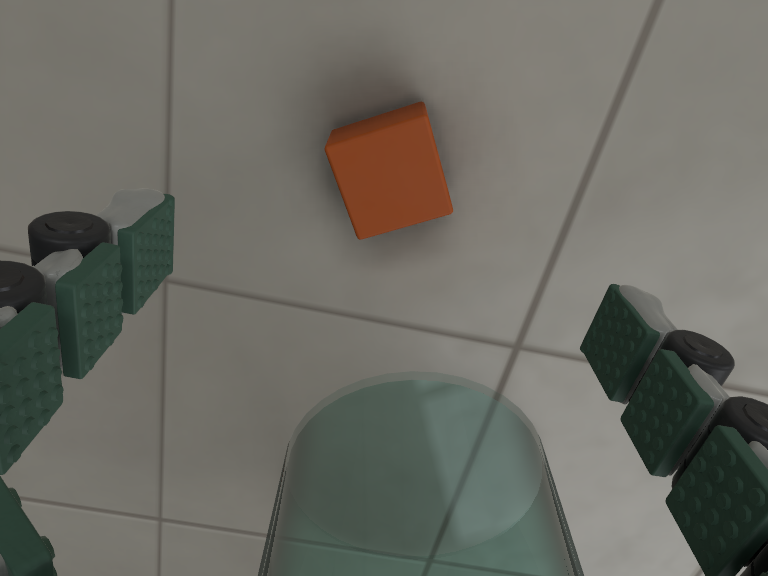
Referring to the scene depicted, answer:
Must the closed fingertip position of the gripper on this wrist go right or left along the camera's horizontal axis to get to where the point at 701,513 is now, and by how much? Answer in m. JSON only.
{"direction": "right", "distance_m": 0.057}

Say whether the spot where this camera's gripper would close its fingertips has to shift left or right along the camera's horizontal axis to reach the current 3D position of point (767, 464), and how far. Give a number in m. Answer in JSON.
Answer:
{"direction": "right", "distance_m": 0.065}

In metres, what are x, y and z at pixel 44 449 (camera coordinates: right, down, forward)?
(-0.246, 0.117, 0.398)

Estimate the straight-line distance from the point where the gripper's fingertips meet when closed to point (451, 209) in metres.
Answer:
0.126

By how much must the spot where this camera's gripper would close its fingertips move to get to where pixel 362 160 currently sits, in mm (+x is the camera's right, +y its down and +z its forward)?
(-12, -56, 106)

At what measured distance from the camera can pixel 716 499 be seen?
0.099 metres

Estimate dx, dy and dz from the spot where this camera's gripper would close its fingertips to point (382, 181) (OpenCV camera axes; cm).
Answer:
(-0.3, -4.7, 11.1)

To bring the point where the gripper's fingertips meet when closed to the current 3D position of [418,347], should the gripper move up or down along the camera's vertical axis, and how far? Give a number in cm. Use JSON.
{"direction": "down", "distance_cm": 4.1}

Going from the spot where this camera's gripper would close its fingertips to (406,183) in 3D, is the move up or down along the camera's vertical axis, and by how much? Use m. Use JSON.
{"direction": "up", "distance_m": 0.046}

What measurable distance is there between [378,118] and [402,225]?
0.054 metres

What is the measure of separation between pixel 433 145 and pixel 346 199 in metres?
0.049

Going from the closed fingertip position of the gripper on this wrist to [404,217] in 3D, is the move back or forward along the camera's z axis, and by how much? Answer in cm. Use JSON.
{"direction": "forward", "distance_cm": 12.0}

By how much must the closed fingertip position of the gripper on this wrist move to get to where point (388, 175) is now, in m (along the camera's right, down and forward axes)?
(0.000, -0.050, 0.109)

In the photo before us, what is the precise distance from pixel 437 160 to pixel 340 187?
0.048 metres

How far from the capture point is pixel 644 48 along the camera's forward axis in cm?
26.2

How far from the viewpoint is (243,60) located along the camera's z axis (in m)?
0.267

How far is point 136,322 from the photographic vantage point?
0.343 m

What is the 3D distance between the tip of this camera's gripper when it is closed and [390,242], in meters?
0.165

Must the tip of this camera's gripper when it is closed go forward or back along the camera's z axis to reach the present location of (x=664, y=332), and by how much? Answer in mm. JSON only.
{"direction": "back", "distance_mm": 20}

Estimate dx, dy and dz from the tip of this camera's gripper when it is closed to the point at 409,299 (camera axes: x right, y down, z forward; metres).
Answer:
(0.013, 0.010, 0.182)
